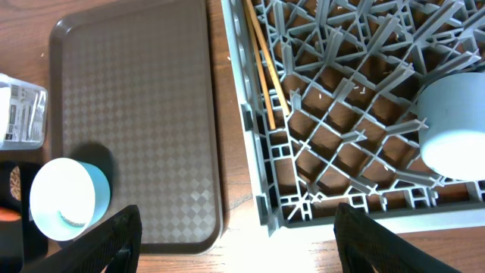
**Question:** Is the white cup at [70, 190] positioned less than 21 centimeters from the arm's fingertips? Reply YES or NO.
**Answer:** NO

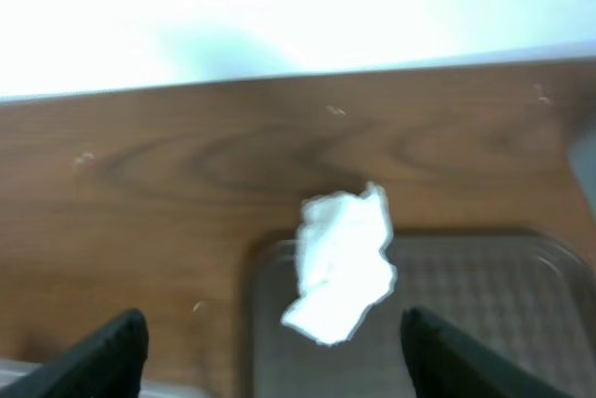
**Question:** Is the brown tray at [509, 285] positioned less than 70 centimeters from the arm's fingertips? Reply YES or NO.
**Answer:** YES

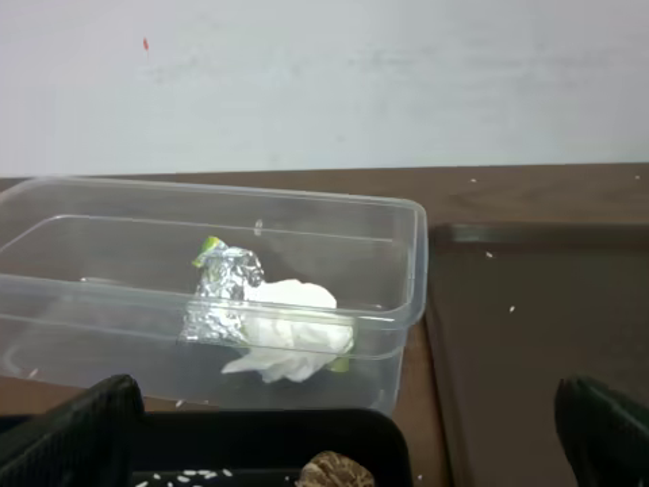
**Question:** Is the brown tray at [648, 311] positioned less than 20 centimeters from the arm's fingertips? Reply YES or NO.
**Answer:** NO

